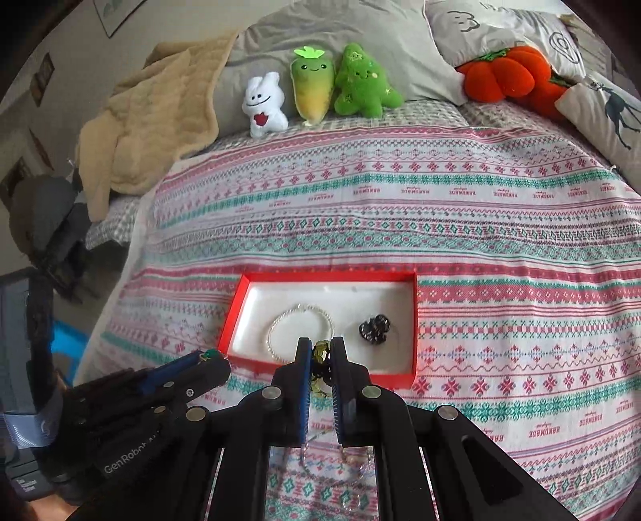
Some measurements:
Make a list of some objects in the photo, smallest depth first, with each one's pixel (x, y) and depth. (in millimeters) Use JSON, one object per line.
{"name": "silver chain bracelet", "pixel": [367, 465], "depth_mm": 171}
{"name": "black hair clip", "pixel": [373, 331], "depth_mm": 193}
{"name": "red and white box", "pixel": [350, 298], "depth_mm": 229}
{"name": "green tree plush toy", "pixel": [363, 84], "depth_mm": 424}
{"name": "white bunny plush toy", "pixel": [264, 99], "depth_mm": 490}

